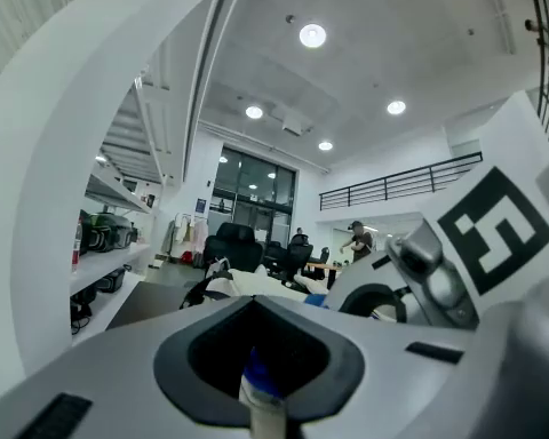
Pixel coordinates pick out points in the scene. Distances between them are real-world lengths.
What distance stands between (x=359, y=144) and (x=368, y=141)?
0.386 m

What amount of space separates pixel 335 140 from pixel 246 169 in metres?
3.749

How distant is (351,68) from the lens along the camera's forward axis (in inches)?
140.40

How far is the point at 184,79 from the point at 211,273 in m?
1.788

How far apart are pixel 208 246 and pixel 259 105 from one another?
5.667m

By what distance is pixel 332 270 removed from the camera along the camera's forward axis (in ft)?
10.739

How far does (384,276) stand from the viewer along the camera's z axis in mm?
129

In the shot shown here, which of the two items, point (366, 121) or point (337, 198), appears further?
point (337, 198)

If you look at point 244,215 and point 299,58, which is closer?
point 299,58

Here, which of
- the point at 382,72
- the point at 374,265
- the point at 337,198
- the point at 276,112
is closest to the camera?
the point at 374,265

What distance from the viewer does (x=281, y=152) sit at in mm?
6732

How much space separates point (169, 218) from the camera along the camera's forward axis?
461.8 centimetres

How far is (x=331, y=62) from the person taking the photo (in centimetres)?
353.2

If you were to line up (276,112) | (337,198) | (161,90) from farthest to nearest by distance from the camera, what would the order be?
(337,198) > (276,112) > (161,90)

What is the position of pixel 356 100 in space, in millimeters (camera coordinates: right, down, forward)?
(2656, -3668, 4540)

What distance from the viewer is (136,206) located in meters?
1.098

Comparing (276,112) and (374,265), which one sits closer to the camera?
(374,265)

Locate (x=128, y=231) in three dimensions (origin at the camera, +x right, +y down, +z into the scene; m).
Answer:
(-1.253, 0.118, 1.183)

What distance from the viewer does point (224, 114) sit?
560.4 cm

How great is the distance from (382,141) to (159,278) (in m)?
7.982

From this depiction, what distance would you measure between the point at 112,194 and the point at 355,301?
1213mm

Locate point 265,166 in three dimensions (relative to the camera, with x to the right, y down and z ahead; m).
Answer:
(-0.319, -2.144, 6.736)

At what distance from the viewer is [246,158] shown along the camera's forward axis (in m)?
6.362
